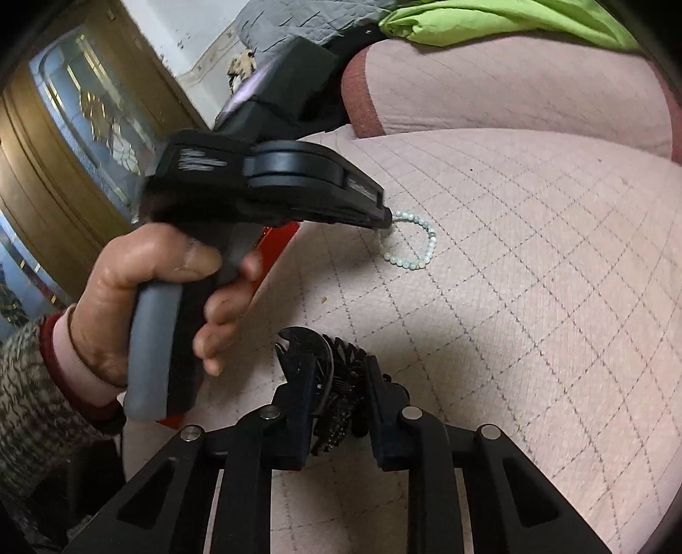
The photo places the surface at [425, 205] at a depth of 9.2 in.
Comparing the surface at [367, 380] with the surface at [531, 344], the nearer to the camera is the surface at [367, 380].
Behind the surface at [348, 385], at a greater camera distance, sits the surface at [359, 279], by 3.8 in.
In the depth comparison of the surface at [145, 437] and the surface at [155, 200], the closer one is the surface at [155, 200].
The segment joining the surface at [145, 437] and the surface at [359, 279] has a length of 10.5 in.
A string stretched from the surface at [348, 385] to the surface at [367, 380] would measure 0.7 in.
